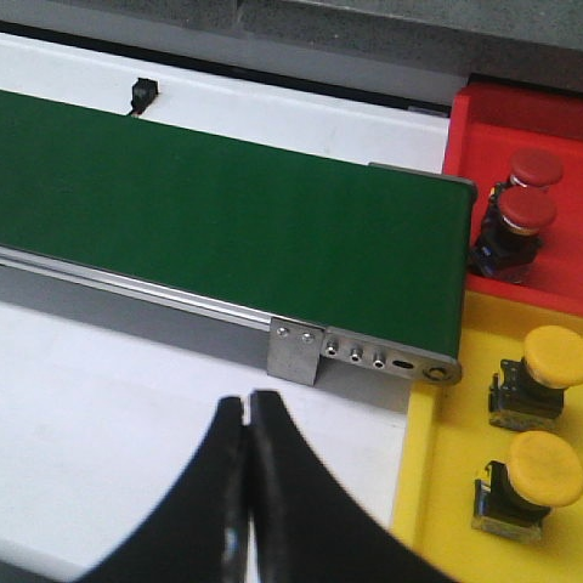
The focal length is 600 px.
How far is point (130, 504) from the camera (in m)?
0.358
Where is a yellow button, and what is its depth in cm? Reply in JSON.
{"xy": [545, 470], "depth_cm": 29.5}
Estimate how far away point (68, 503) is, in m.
0.359
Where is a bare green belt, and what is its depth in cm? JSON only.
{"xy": [289, 243], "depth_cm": 39.5}
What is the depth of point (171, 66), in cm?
64.5
